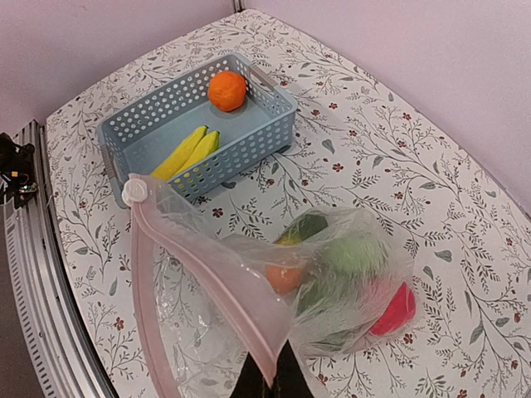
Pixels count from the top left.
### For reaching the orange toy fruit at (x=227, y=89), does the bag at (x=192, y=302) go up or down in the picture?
up

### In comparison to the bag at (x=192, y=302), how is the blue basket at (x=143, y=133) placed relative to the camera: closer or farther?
farther

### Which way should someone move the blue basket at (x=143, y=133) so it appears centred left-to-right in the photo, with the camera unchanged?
right

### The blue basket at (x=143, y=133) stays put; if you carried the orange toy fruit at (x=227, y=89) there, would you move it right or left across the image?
left

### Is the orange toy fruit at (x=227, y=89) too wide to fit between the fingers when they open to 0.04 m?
yes

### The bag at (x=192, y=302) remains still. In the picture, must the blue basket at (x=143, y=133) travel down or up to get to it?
down

